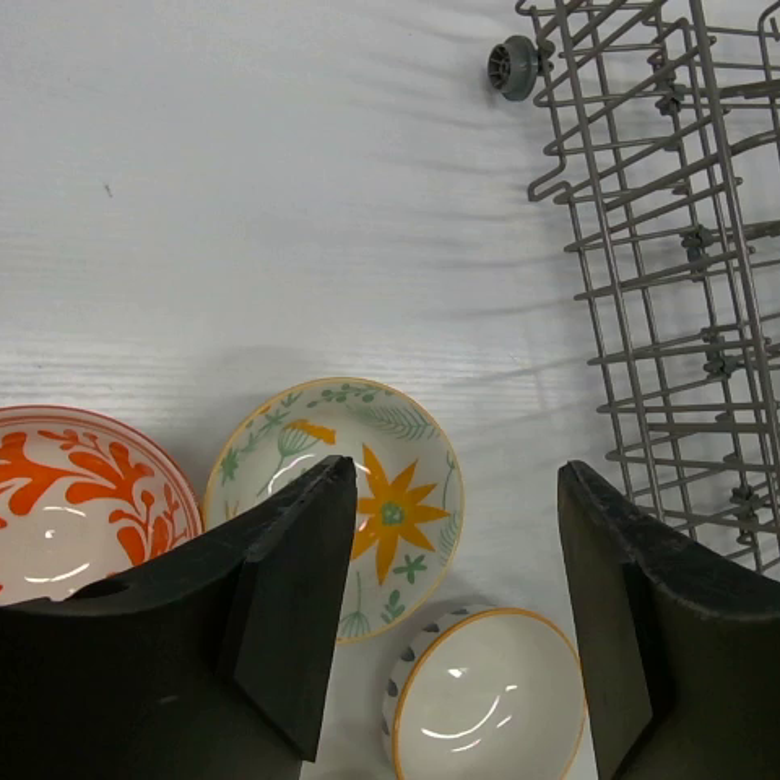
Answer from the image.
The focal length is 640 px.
The width of the caster wheel at <514, 65> is 1.3 inches.
Between the cream orange-flowered bowl at <73, 499> and the caster wheel at <514, 65>, the lens is nearest to the cream orange-flowered bowl.
The estimated depth of the floral bowl at <366, 421> from the camera is 12.6 inches.
